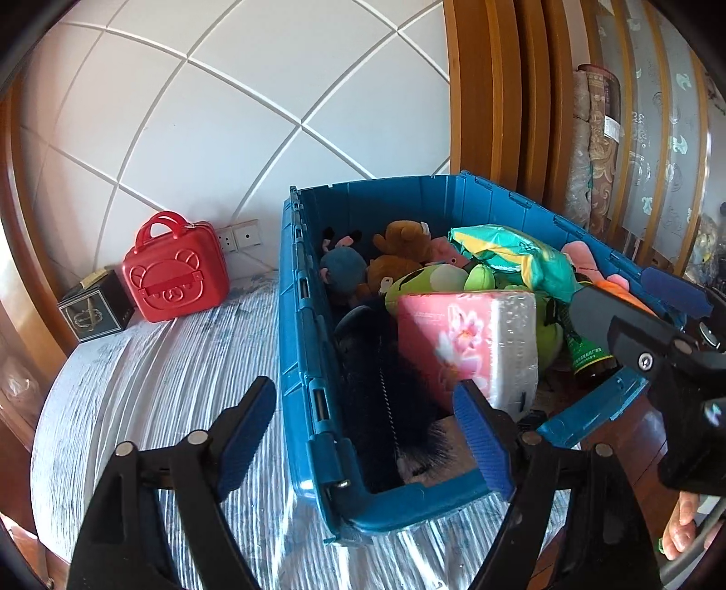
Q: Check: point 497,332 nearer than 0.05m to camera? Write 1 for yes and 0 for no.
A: 0
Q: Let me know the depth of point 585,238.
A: 0.284m
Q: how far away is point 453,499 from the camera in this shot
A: 0.095m
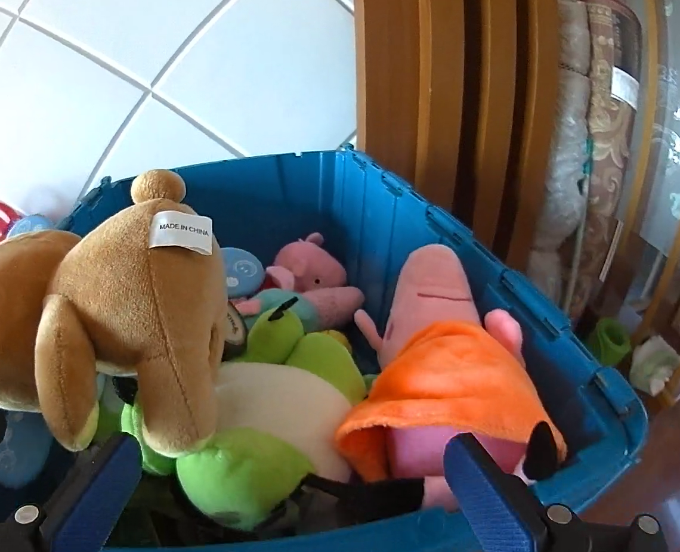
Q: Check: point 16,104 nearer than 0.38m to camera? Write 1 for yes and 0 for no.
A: 0
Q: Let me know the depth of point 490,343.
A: 0.185m
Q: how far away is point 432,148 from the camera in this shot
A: 0.704m
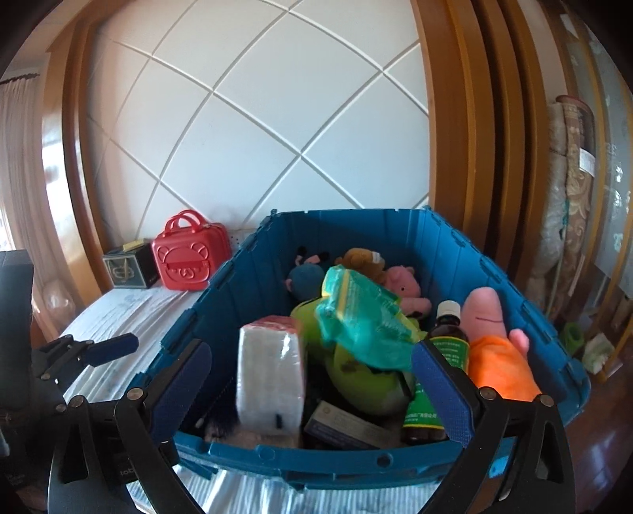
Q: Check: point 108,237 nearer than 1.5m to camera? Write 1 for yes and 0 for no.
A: 1
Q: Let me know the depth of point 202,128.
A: 0.703m
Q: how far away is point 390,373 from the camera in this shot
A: 0.188m
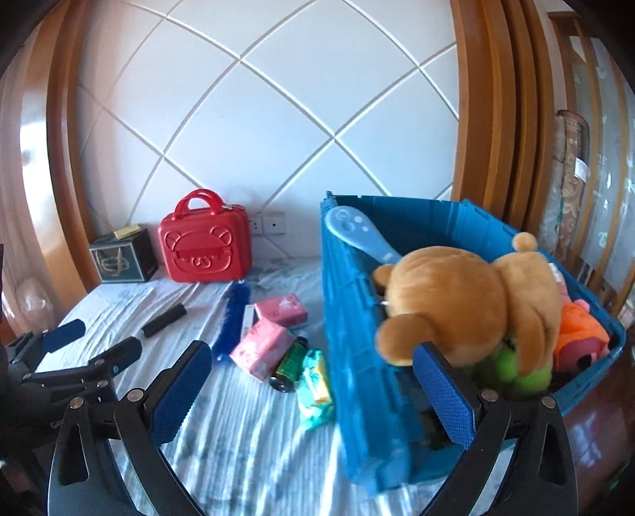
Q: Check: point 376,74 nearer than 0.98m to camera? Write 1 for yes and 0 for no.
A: 1
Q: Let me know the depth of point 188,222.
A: 0.630m
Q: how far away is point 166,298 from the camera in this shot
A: 0.672m
